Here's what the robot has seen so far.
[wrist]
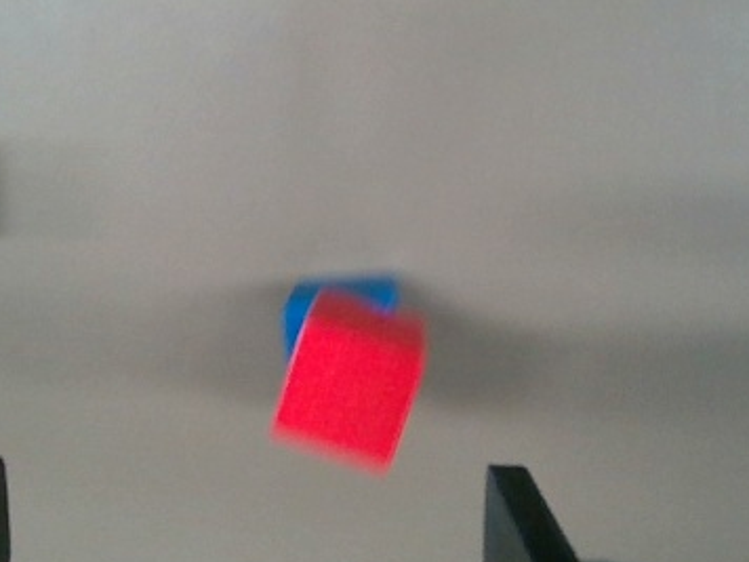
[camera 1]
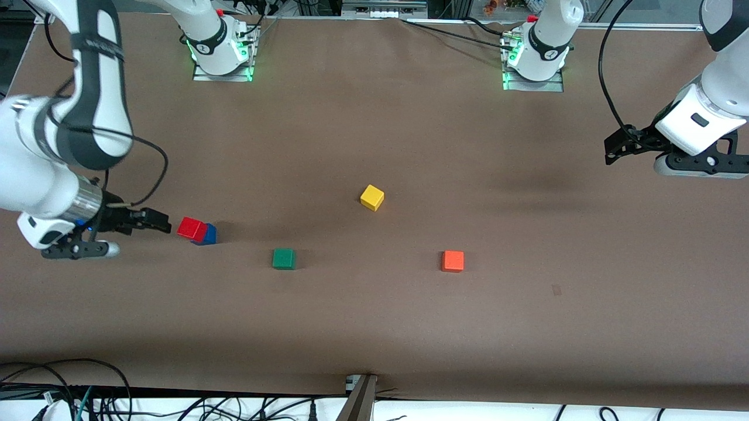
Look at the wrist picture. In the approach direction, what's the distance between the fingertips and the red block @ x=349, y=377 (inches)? 5.9
